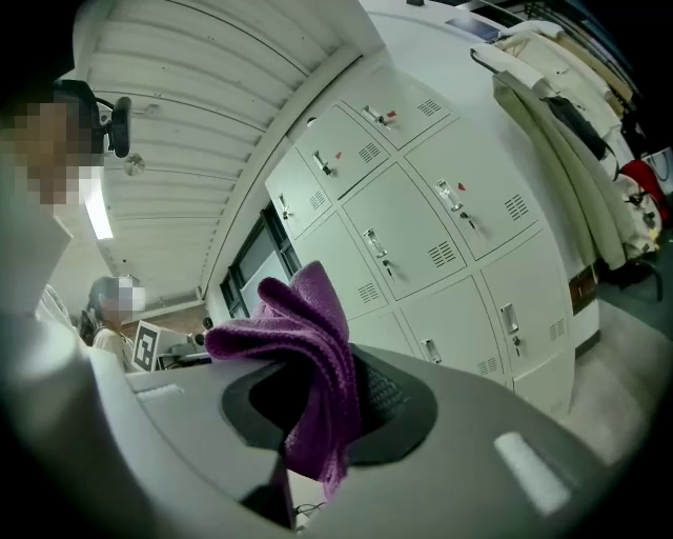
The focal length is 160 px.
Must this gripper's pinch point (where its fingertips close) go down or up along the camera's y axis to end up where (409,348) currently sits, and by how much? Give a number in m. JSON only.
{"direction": "down", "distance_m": 0.250}

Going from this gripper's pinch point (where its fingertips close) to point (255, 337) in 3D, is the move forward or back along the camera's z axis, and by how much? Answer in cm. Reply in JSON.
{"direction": "back", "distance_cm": 2.8}

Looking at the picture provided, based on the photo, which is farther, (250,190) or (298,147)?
(250,190)

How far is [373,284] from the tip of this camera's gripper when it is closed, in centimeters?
49.7

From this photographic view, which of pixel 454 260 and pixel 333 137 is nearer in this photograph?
pixel 454 260

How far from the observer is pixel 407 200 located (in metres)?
0.48

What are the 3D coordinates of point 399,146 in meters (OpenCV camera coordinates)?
(0.222, -0.424, 0.456)

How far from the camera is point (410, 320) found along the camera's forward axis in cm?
52.1

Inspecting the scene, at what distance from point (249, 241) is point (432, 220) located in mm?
2780

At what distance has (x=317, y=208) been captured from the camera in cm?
67.0

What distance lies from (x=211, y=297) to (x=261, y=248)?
223.8 centimetres

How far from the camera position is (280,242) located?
6.802 feet

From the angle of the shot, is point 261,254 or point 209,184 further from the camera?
point 261,254

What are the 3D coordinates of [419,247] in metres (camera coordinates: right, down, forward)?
(0.271, -0.066, 0.481)

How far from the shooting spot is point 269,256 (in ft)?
7.44

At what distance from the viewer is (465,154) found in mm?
352

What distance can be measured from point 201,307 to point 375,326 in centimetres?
483.3

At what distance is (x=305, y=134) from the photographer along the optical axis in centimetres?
65.0

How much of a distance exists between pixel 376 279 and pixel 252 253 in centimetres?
258.5

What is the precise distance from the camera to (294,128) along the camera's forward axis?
129.1cm

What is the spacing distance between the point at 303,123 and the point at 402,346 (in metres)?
1.94

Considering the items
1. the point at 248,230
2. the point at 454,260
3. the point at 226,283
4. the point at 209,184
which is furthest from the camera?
the point at 226,283

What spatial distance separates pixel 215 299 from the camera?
322.1cm

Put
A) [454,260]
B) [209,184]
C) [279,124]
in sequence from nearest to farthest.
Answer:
[454,260], [279,124], [209,184]

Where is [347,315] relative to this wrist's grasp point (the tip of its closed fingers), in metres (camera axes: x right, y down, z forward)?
(0.058, 0.145, 0.549)

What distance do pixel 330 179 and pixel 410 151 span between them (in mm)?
327

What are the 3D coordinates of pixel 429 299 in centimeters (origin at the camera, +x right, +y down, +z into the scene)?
(31.3, 10.4, 48.1)
